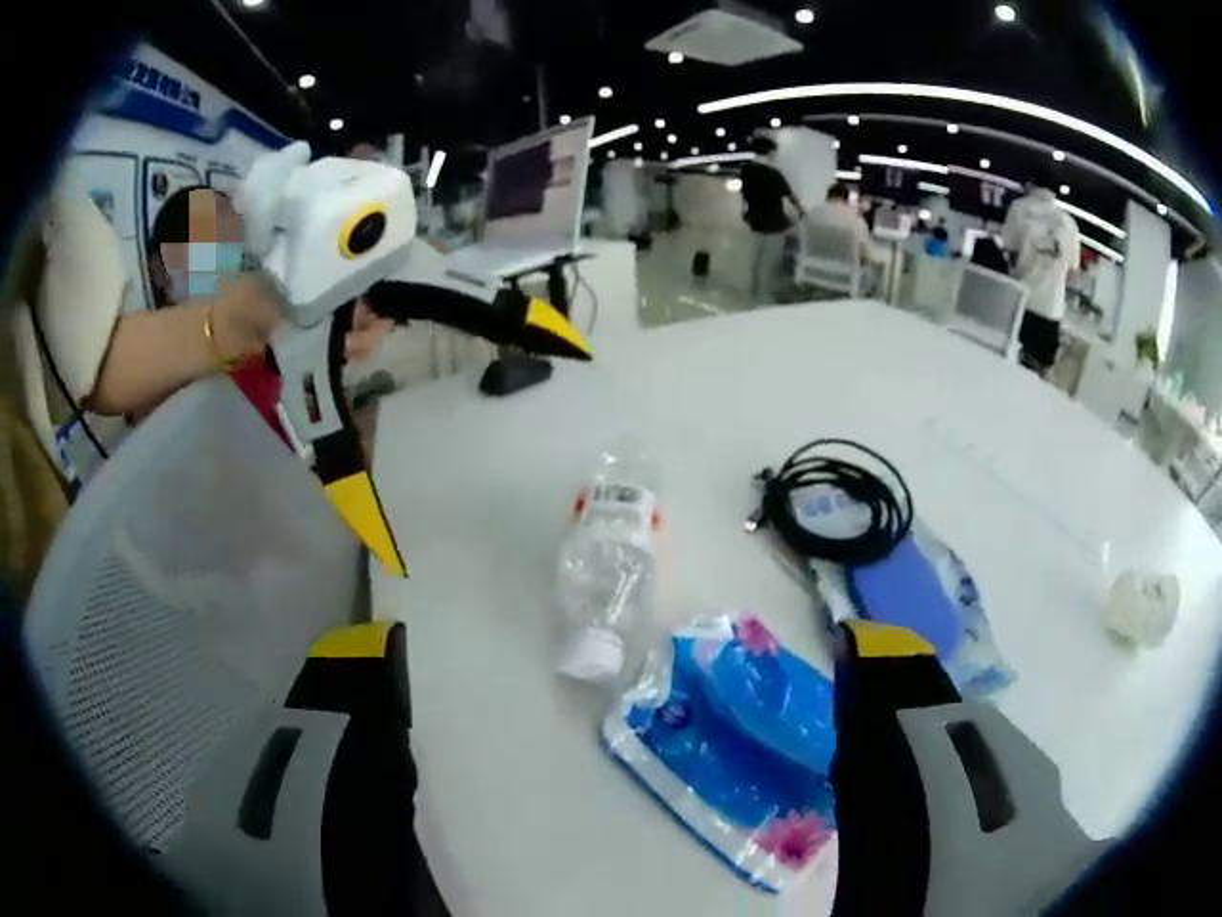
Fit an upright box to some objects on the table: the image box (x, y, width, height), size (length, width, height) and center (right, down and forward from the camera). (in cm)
clear plastic bottle: [558, 443, 103, 239]; [13.8, 5.3, 5.3]; [-0.2, 6.4, 22.7] cm

